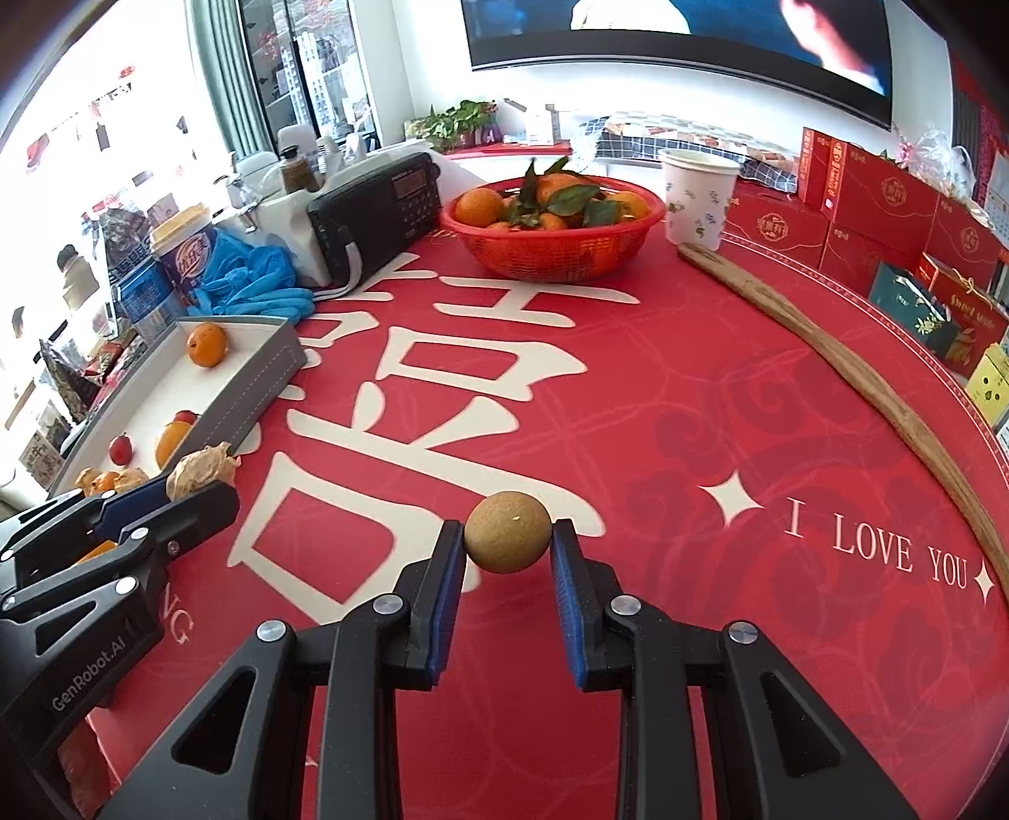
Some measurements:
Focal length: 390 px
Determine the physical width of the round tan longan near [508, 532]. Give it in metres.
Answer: 0.026 m.
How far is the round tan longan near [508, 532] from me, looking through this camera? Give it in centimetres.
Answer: 10.9 cm.
